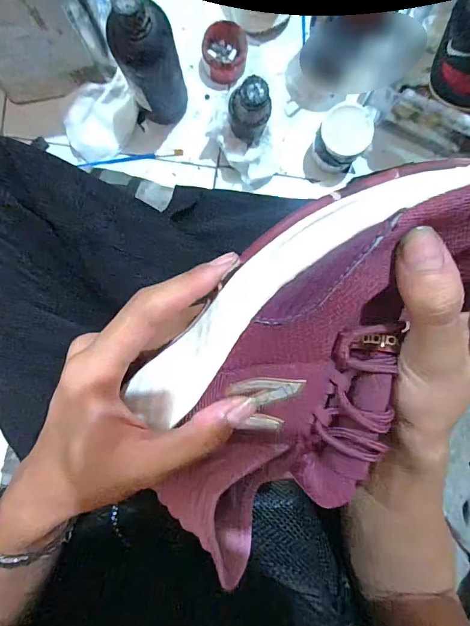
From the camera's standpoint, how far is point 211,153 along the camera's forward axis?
1.706 feet

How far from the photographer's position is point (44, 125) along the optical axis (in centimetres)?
58.5

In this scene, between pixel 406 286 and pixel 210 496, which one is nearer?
pixel 406 286

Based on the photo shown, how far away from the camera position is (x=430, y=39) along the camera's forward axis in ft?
1.461

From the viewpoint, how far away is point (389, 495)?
239mm

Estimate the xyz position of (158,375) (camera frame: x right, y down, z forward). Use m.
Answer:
(-0.042, 0.034, 0.204)

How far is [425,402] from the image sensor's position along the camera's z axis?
0.173m

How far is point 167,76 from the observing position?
1.408 feet

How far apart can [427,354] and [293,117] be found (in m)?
0.464

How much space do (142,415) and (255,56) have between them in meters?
0.516

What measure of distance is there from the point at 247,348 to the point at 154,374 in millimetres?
66

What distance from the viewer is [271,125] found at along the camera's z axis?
20.62 inches

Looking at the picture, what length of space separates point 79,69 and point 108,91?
39 millimetres

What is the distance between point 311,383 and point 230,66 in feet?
1.589

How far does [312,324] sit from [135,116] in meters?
0.475

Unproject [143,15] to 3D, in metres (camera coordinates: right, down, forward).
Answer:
(-0.086, -0.280, 0.351)

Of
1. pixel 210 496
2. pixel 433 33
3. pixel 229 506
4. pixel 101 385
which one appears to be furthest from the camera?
pixel 433 33

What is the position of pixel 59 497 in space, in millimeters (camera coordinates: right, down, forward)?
(-88, 92, 186)

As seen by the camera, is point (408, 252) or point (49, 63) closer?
point (408, 252)

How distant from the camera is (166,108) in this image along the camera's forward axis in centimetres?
46.7

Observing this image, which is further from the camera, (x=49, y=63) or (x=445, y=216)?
(x=49, y=63)

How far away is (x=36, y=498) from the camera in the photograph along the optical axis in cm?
19.2

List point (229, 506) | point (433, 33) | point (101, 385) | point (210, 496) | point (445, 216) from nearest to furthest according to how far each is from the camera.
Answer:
1. point (445, 216)
2. point (101, 385)
3. point (210, 496)
4. point (229, 506)
5. point (433, 33)
